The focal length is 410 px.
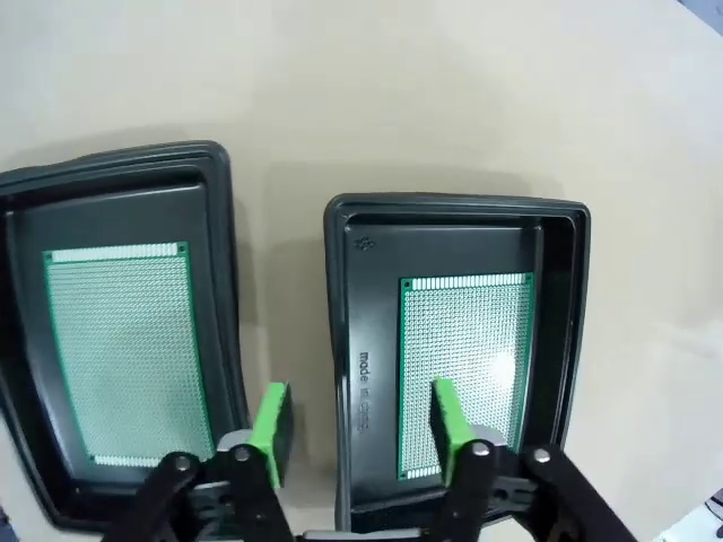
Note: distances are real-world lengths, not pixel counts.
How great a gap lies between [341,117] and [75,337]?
173 mm

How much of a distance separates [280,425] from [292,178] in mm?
110

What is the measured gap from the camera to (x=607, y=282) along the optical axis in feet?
0.778

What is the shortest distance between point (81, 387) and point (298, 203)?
0.150 meters

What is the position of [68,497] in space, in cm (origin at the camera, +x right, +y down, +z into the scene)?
(-17.0, 12.8, 16.5)

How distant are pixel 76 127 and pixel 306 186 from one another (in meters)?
0.122

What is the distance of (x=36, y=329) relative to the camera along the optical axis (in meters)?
0.162

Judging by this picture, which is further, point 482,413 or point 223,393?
point 482,413

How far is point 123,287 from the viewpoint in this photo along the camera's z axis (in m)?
0.171

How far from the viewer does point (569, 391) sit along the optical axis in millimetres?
195

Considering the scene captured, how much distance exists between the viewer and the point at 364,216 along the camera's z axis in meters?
0.168

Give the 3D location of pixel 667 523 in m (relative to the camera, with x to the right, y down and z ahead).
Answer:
(0.382, 0.310, 0.332)

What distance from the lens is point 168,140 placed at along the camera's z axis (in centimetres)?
16.8

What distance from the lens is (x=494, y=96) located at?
0.657ft

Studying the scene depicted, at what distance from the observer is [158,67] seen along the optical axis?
0.160 m

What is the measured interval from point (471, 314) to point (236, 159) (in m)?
0.138

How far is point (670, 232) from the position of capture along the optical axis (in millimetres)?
249

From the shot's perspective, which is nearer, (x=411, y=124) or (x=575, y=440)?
(x=411, y=124)

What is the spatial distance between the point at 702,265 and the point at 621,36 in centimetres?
20.4

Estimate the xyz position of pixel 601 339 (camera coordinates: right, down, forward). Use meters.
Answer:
(0.164, 0.043, 0.243)

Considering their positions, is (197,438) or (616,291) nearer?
(197,438)
